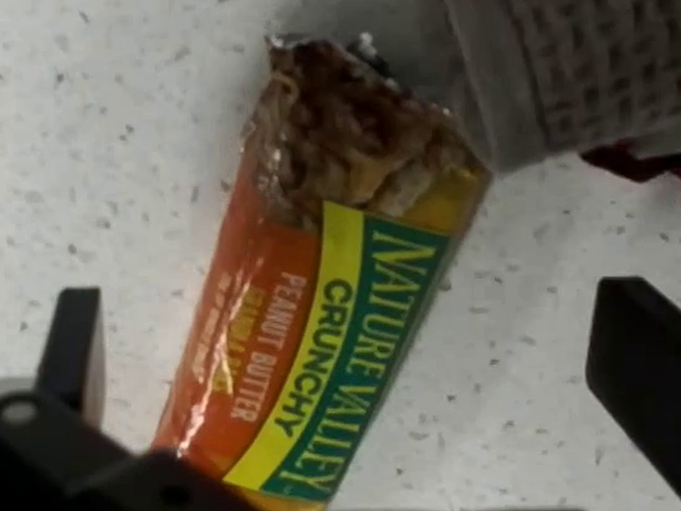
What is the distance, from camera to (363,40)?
0.166 m

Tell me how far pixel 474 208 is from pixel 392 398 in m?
0.057

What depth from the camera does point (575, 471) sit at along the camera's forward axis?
231 mm

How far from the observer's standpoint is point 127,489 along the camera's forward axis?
0.090 m

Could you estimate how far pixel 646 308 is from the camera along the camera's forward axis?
15.1 centimetres

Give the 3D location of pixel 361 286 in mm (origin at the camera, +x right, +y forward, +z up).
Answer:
(3, 176, -6)

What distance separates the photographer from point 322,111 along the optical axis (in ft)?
0.541

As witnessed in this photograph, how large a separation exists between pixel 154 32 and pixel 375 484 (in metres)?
0.121

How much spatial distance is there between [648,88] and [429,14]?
0.056 meters

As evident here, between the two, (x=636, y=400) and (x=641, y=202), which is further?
(x=641, y=202)

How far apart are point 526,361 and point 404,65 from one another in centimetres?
7.5

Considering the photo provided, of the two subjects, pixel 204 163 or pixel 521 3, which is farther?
pixel 204 163

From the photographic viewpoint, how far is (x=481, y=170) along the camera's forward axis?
6.80 inches

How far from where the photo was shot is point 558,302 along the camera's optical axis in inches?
8.34

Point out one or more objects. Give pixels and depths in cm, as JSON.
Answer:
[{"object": "orange Nature Valley bar", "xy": [298, 313], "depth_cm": 17.8}]

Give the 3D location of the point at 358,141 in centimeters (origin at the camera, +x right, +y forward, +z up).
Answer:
(0.3, 16.6, 2.1)

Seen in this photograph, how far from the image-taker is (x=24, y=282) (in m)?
0.196

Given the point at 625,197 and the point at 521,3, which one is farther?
the point at 625,197
